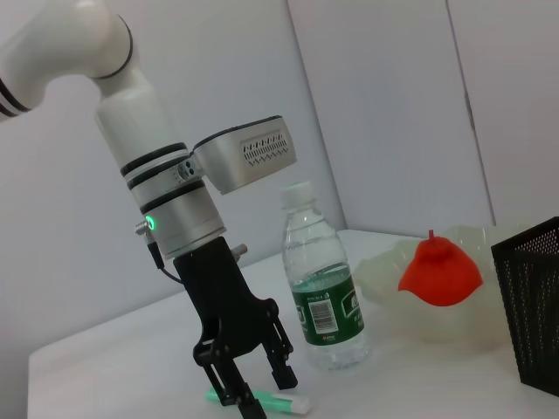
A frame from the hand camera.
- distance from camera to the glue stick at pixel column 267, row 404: 45.6 centimeters.
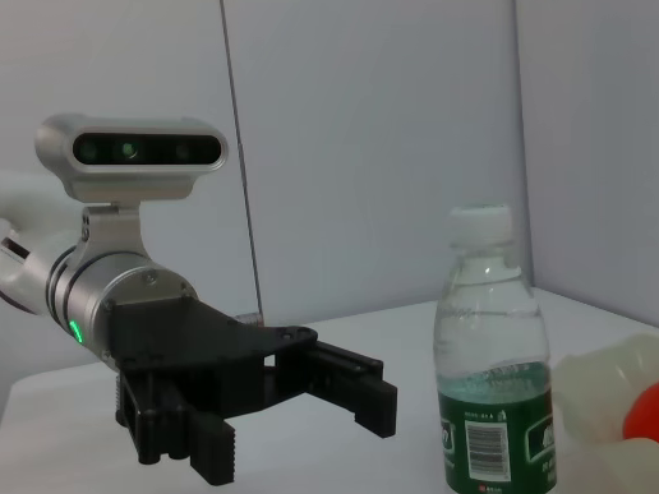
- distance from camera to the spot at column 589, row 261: 84.4 centimeters.
